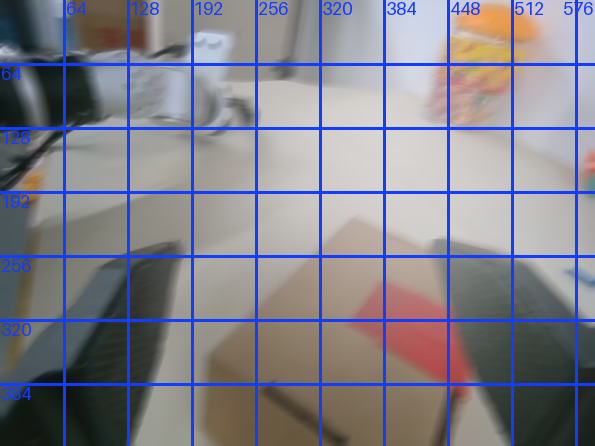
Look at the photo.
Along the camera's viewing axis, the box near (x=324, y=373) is 16.4 centimetres out.
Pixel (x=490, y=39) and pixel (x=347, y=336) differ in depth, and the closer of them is pixel (x=347, y=336).
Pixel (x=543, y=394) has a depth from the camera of 6.1 centimetres.
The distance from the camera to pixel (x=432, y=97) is 79.1 centimetres.
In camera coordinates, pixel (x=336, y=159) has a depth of 52.4 centimetres.
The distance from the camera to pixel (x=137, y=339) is 7.3 centimetres.
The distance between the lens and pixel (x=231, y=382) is 16.2 centimetres.
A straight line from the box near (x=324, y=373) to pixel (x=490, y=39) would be 76.0 centimetres long.
